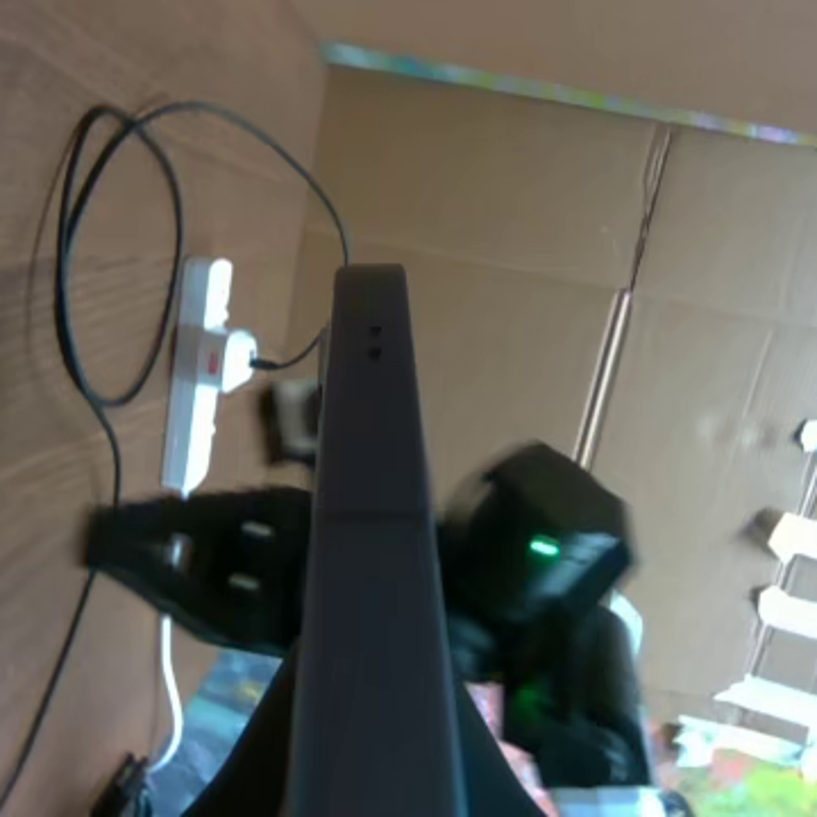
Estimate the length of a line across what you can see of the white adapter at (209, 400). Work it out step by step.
Real size: about 20.1 cm
Endpoints: (202, 477), (223, 260)
Size in the image = sqrt((223 - 202)^2 + (477 - 260)^2) = 218 px
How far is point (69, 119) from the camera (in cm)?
40.7
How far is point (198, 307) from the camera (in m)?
0.619
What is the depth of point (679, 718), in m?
1.100
